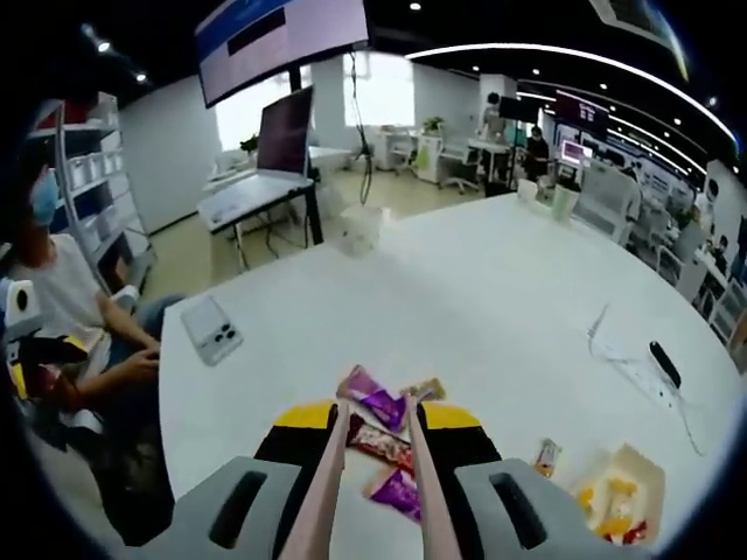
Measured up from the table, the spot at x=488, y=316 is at 0 mm.
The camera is 246 mm above the table.
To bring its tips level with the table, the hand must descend 122 mm.
